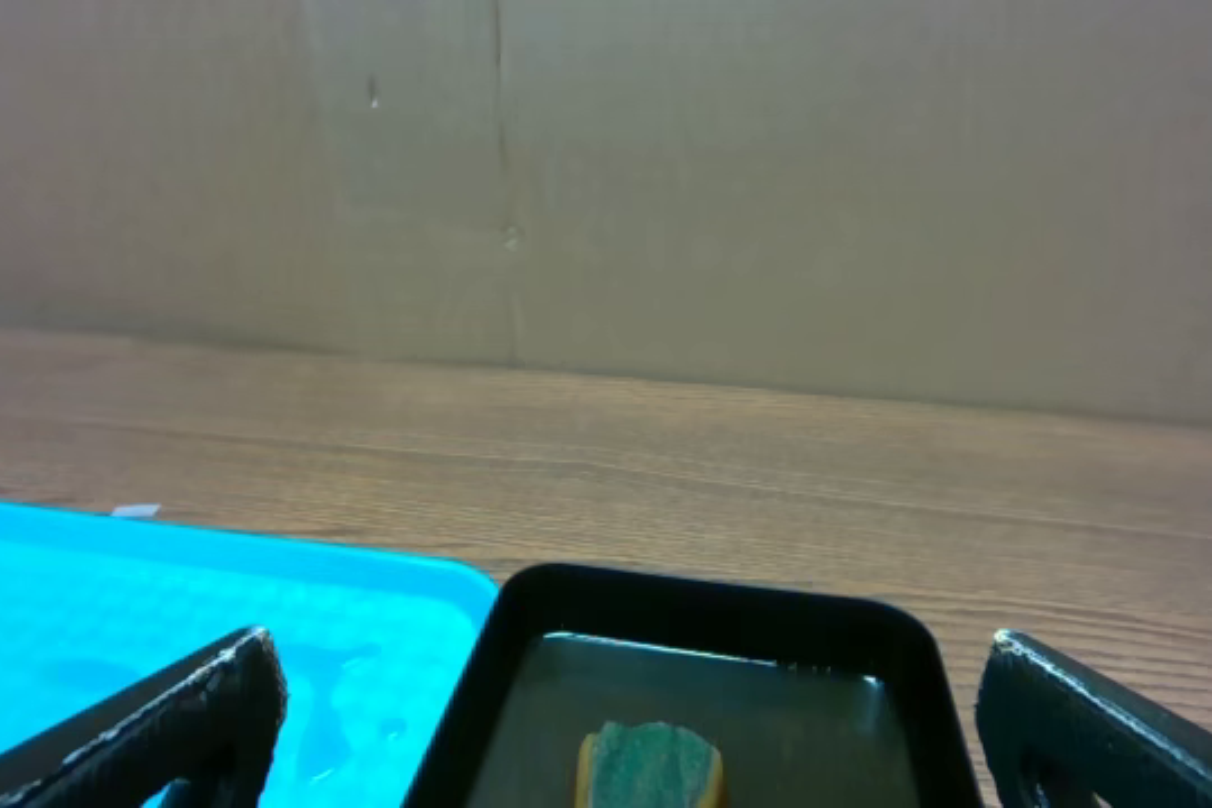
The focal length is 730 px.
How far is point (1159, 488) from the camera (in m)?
0.510
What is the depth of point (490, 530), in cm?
43.8
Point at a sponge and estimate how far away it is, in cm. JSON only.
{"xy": [649, 766], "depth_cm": 26.1}
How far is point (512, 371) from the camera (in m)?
0.655
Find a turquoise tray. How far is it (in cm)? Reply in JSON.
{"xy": [66, 598], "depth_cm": 36.8}
